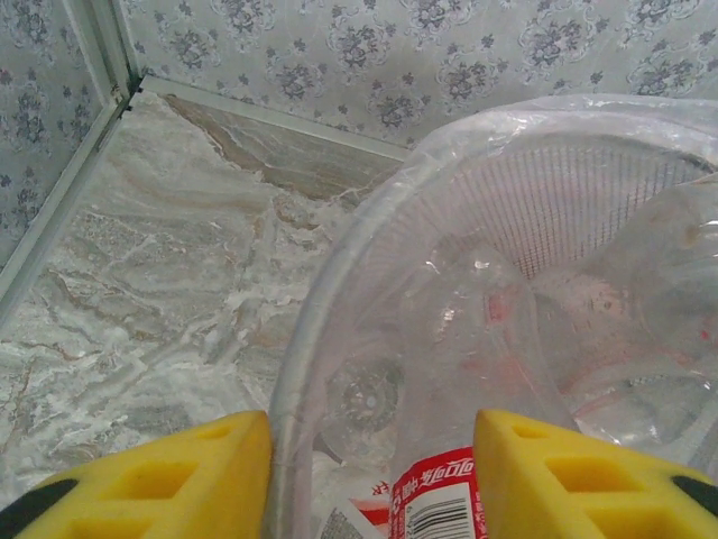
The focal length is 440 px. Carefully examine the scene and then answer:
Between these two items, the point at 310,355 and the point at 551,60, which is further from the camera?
the point at 551,60

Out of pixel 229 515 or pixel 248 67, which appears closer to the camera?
pixel 229 515

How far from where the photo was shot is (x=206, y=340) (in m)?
0.376

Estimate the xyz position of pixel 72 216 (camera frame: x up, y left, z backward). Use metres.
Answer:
(0.049, 0.266, -0.396)

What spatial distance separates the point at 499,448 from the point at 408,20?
425 mm

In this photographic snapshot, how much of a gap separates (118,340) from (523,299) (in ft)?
1.047

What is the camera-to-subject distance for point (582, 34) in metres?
0.395

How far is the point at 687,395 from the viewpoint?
18.3 centimetres

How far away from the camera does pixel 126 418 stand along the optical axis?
1.105 feet

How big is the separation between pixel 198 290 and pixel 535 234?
30.2 cm

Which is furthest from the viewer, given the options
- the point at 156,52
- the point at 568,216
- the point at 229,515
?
the point at 156,52

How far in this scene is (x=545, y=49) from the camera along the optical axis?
1.356ft

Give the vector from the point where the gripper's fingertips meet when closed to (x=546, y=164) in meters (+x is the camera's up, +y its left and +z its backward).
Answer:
(0.075, -0.068, -0.073)

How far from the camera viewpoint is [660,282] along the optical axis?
182 millimetres

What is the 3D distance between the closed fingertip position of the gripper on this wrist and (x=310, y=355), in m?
0.023

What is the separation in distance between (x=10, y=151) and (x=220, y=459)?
1.462 feet

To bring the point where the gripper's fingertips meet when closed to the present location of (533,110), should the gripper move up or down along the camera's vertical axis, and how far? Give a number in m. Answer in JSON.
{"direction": "up", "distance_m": 0.092}

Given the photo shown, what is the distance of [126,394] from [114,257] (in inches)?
4.83

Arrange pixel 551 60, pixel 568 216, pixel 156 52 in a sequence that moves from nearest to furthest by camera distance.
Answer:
pixel 568 216 → pixel 551 60 → pixel 156 52

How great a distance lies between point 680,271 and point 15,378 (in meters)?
0.430

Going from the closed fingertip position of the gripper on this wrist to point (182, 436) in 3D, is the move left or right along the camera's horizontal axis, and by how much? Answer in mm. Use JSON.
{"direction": "left", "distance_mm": 34}

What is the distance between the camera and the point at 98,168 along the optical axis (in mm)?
422

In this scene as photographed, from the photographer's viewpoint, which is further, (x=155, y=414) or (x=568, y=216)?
(x=155, y=414)

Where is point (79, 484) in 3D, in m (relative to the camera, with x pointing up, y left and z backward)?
(-0.031, 0.041, -0.063)

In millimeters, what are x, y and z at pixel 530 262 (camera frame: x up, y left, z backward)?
(4, -78, -208)

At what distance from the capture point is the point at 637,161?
6.35 inches

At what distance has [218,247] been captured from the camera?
0.416 m
